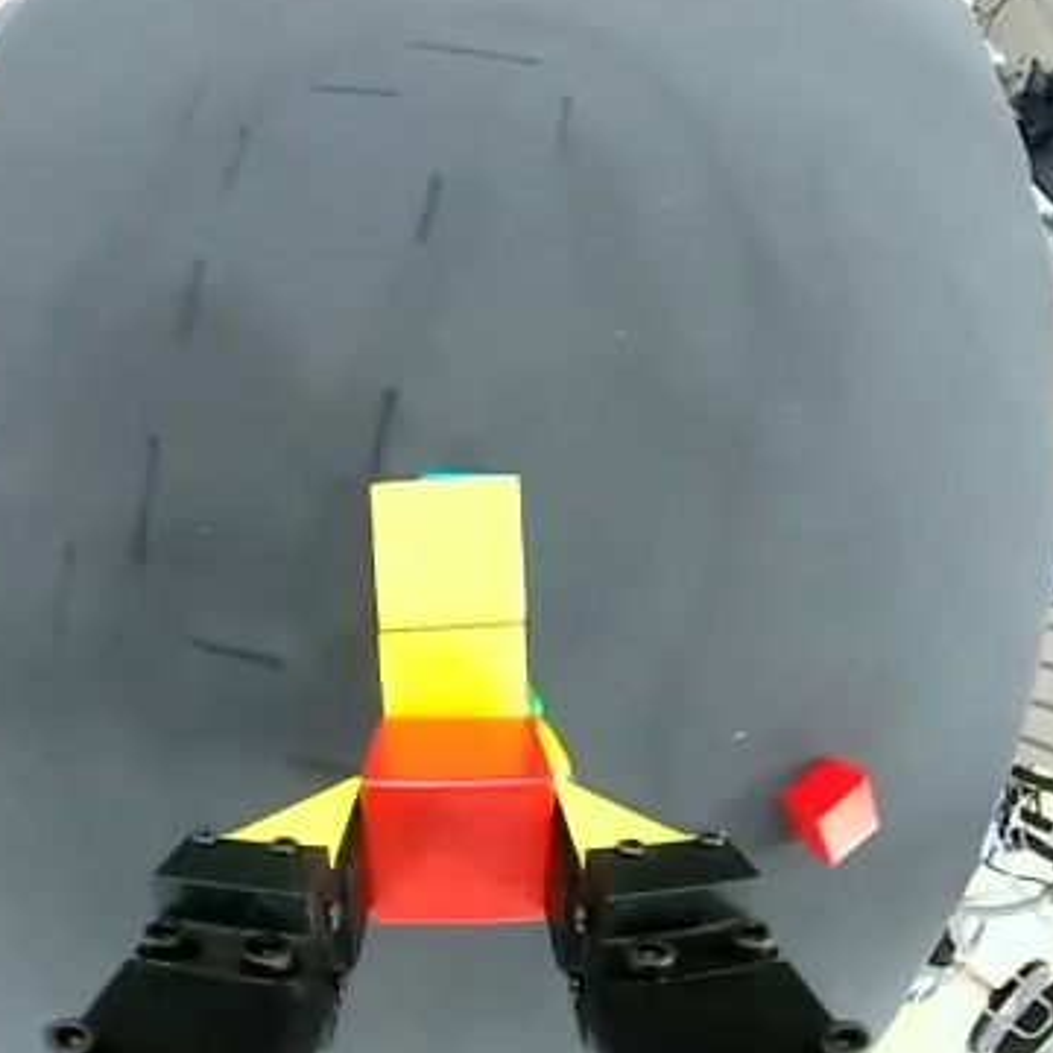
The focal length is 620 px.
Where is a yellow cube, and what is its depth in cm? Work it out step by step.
Pixel: (443, 533)
Edge pixels: (443, 477), (452, 626)
Size in the image = sqrt((452 - 443)^2 + (626 - 477)^2) = 149 px
True size ≈ 3.0 cm
Depth = focal length * true size / size in the image = 620 * 3.0 / 149 = 12.5 cm
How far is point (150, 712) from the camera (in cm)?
21.1
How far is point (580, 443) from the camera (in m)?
0.215
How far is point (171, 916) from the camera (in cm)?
6.9
